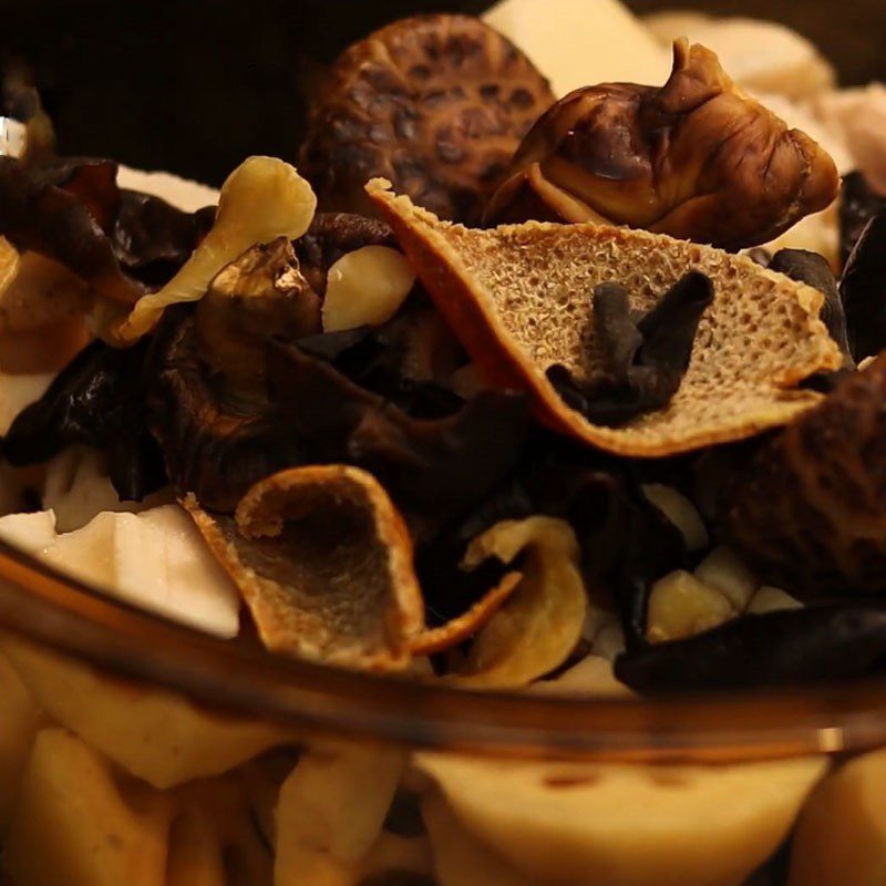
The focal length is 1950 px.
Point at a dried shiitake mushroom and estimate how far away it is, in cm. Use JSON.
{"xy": [668, 160], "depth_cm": 24.9}
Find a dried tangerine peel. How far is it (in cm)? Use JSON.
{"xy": [557, 326], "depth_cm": 23.6}
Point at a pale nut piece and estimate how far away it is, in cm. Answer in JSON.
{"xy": [366, 288], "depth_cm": 23.6}
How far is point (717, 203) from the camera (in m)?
0.25
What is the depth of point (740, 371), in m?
0.23
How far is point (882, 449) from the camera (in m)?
0.20
